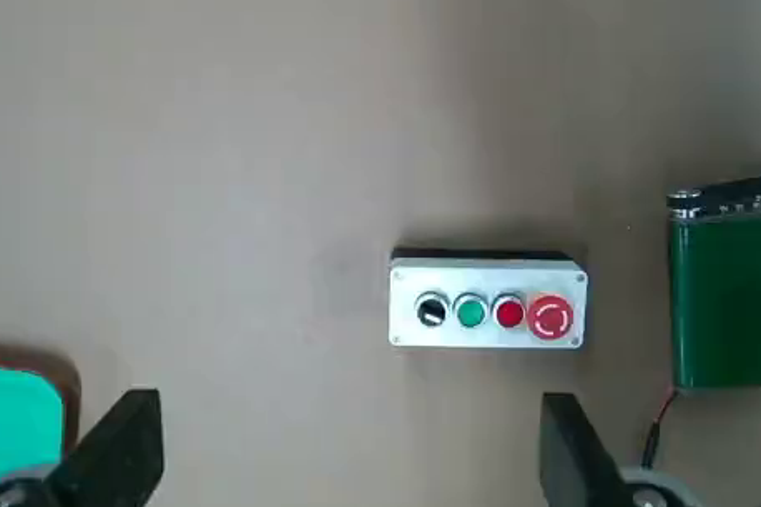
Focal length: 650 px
What width must the gripper clear to close on the red button at pixel (x=550, y=313)? (Unit: millimetres)
~36 mm
